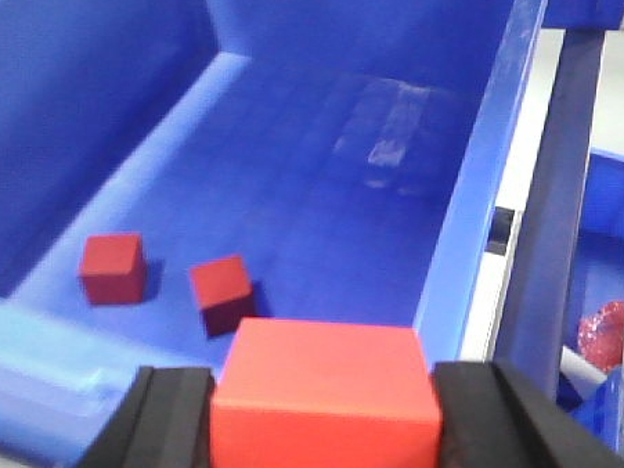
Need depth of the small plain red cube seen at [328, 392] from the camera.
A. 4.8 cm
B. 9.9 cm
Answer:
B
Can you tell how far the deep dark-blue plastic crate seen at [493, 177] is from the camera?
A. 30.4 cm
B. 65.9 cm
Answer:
A
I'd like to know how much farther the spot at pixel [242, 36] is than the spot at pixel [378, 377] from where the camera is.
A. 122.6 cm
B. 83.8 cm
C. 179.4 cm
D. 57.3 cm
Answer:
D
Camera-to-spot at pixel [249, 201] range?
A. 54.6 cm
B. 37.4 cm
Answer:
A
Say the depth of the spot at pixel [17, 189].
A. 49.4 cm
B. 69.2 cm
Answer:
A
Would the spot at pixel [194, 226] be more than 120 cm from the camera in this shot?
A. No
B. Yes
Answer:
A
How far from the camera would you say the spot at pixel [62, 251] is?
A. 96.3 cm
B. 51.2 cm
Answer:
B
